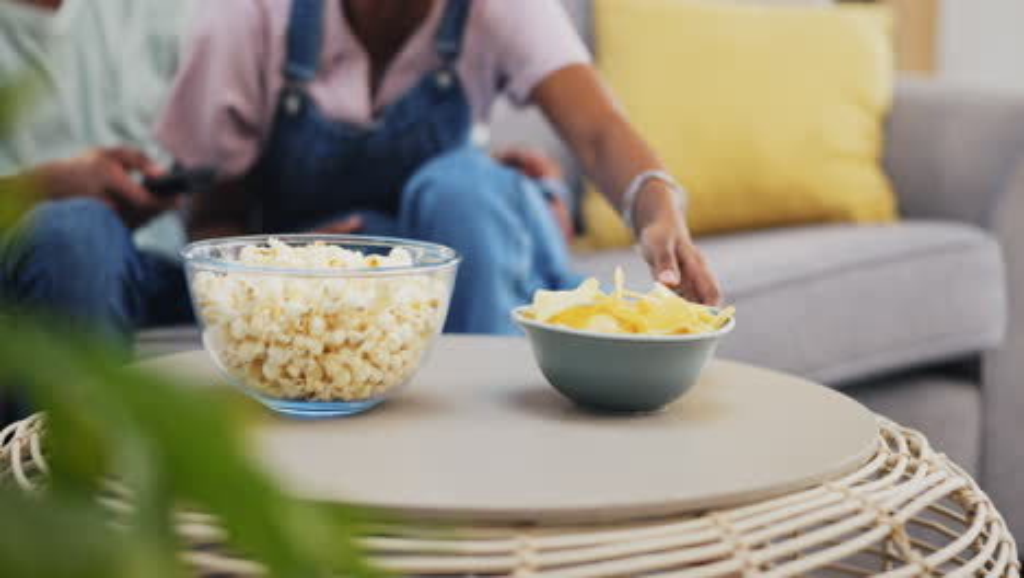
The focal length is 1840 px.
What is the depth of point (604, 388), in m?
1.456
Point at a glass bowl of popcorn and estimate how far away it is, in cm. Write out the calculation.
Position in the image: (320, 316)
Opposite edges: (195, 311), (445, 316)
Span in pixels = sqrt((445 - 195)^2 + (316 - 311)^2) = 250 px
Physical span: about 19.0 cm
Depth = focal length * physical span / span in pixels = 1840 * 19.0 / 250 = 139.8 cm
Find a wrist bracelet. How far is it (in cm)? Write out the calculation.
Position in the image: (640, 185)
Opposite edges: (622, 209), (675, 180)
Span in pixels = sqrt((675 - 622)^2 + (209 - 180)^2) = 60 px
Physical span: about 6.5 cm
Depth = focal length * physical span / span in pixels = 1840 * 6.5 / 60 = 199.3 cm
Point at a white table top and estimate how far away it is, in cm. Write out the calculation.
Position in the image: (556, 443)
Opposite edges: (143, 364), (871, 443)
Span in pixels = sqrt((871 - 143)^2 + (443 - 364)^2) = 732 px
Physical span: about 54.6 cm
Depth = focal length * physical span / span in pixels = 1840 * 54.6 / 732 = 137.2 cm
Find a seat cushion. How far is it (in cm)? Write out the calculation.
Position in the image: (850, 296)
Opposite edges: (578, 266), (1003, 301)
Span in pixels = sqrt((1003 - 578)^2 + (301 - 266)^2) = 426 px
Physical span: about 64.7 cm
Depth = focal length * physical span / span in pixels = 1840 * 64.7 / 426 = 279.5 cm
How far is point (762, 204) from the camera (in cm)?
304.2
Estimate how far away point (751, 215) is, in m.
3.047
